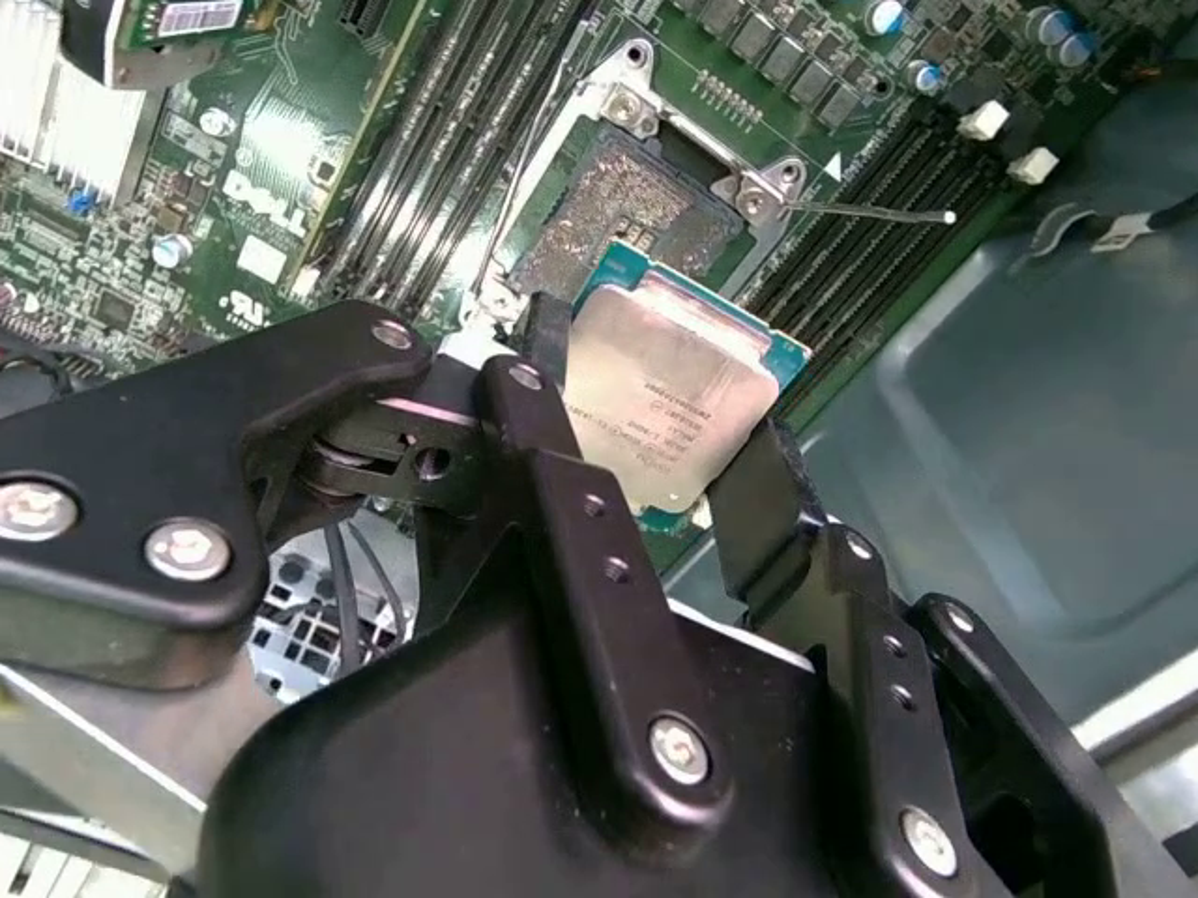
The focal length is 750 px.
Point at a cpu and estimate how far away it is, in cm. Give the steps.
Location: (672, 397)
Edges: (568, 336), (743, 443)
Size in the image = sqrt((743 - 568)**2 + (443 - 336)**2) = 205 px
Real size ~ 4.2 cm
Distance from the camera = focal length * real size / size in the image = 750 * 4.2 / 205 = 15.4 cm
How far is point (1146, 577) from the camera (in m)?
0.138
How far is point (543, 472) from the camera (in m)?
0.087
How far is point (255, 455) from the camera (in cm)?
7.8
